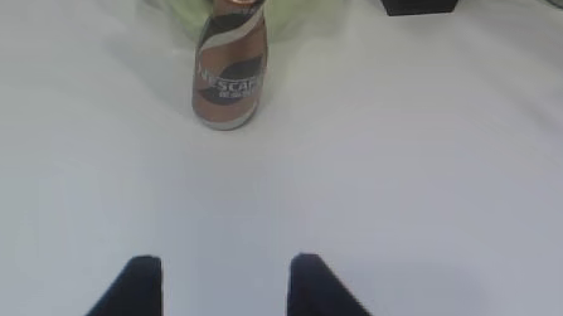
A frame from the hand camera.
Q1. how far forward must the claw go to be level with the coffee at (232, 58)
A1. about 0.345 m

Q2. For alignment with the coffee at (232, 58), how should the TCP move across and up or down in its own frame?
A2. 0.009 m to the right / 0.037 m down

